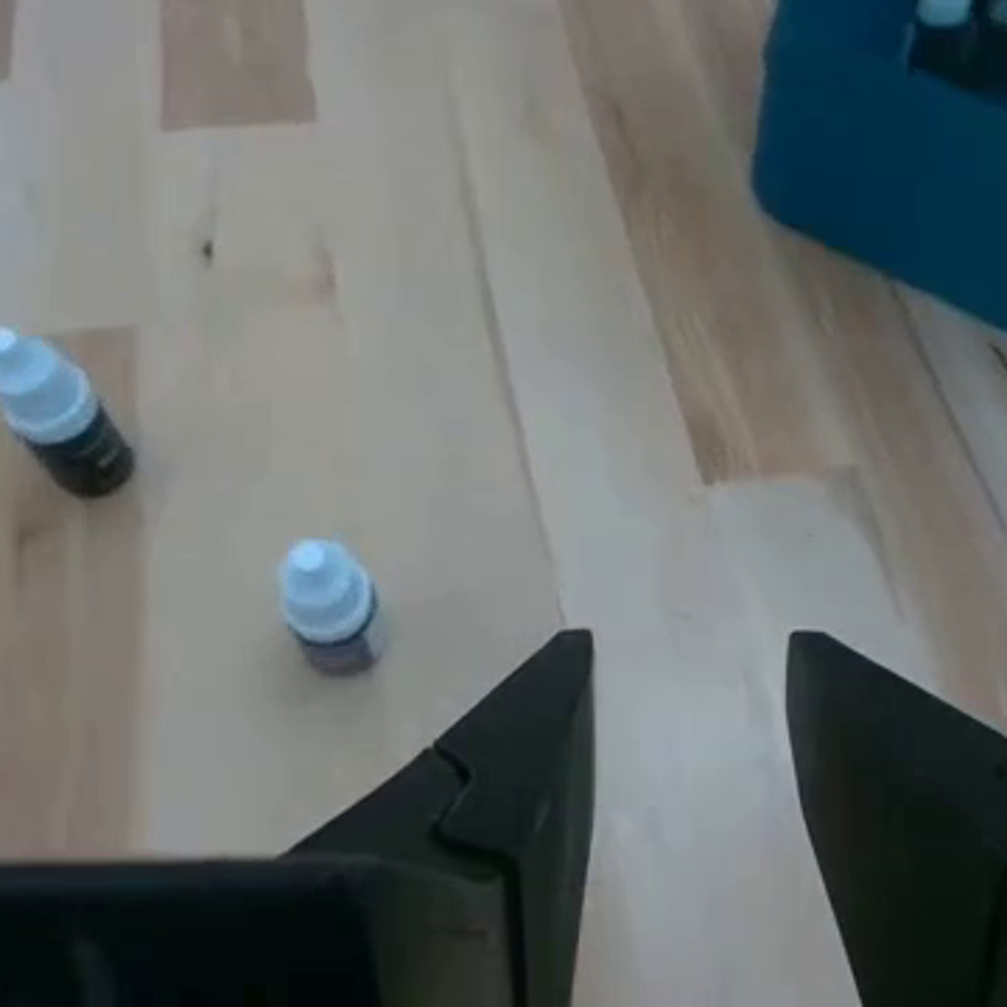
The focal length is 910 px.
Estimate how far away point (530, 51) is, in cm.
31.1
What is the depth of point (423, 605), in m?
0.214
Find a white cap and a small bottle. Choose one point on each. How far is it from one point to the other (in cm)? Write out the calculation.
White cap: pixel (37, 381), depth: about 18.4 cm
Small bottle: pixel (325, 583), depth: about 17.0 cm
Gap in the image plane: about 7.5 cm
Depth gap = 18.4 - 17.0 = 1.4 cm
Distance = sqrt(gap in the image plane^2 + depth gap^2) = sqrt(7.5^2 + 1.4^2) = 7.6 cm
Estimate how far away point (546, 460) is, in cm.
23.7
